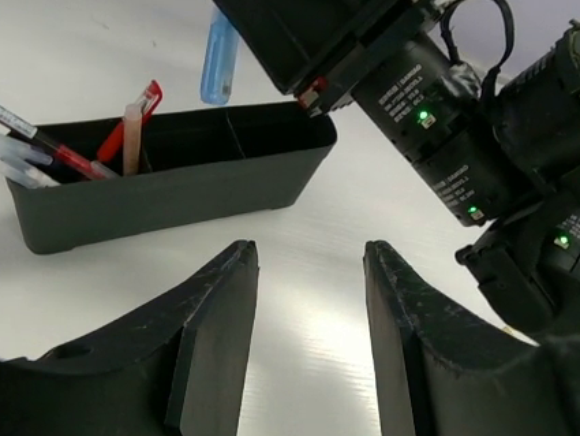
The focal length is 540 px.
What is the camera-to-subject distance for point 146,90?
1.217 ft

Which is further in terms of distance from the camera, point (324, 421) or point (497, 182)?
point (324, 421)

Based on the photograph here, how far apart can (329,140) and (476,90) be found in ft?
0.56

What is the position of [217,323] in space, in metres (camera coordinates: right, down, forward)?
(-0.013, 0.019, 0.101)

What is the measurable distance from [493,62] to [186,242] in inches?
21.14

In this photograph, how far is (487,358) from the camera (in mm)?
68

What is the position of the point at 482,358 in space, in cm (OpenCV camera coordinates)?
(2.5, 1.8, 6.8)

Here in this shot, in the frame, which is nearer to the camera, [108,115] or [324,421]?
[324,421]

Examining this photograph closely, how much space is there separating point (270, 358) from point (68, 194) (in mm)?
193

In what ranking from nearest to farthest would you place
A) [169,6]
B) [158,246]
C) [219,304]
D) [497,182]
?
[219,304] → [497,182] → [158,246] → [169,6]

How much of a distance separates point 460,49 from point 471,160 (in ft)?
1.72

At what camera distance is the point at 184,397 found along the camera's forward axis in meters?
0.08

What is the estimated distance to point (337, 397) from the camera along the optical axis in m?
0.43

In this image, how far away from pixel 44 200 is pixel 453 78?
0.853 feet

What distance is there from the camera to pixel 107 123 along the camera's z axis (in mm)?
376

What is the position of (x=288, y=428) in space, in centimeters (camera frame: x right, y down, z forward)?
(0.0, 15.5, 40.3)

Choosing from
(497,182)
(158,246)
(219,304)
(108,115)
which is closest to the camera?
(219,304)

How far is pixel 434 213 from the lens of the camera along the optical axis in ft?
1.81

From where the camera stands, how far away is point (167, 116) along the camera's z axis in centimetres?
39.3

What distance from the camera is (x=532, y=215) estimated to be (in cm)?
26.8

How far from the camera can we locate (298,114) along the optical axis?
0.45 metres

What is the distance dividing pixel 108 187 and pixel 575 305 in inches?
11.51

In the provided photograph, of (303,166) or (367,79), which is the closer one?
(367,79)
